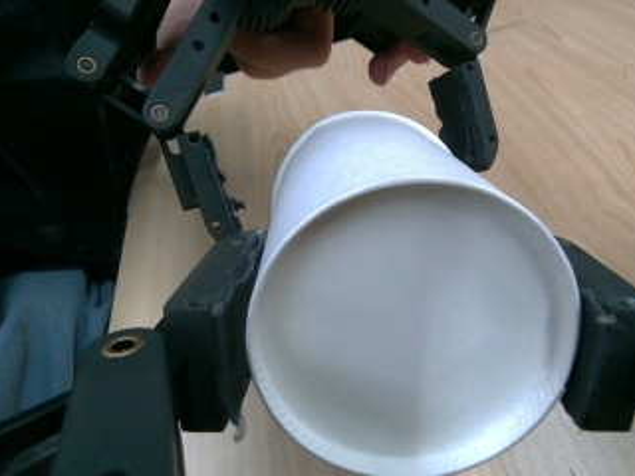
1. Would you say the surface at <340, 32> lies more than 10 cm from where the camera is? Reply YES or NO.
YES
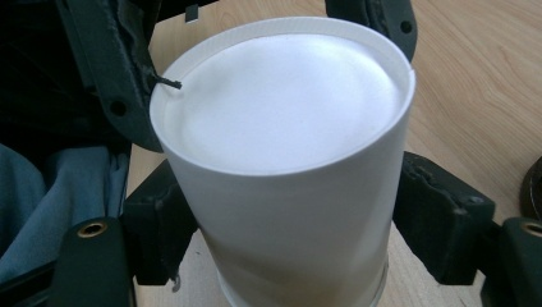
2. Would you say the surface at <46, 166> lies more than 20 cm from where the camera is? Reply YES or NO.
YES
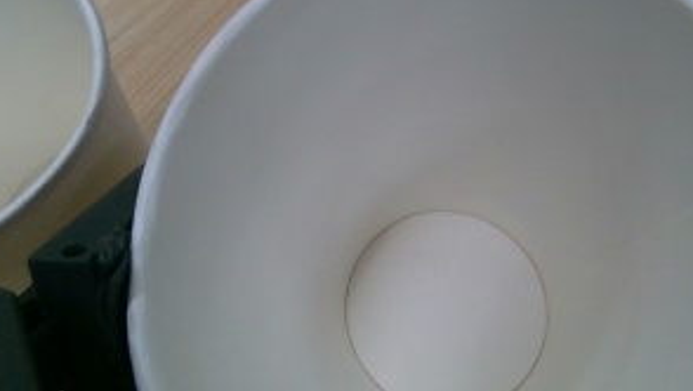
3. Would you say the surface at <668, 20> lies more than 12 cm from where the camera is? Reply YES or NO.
NO
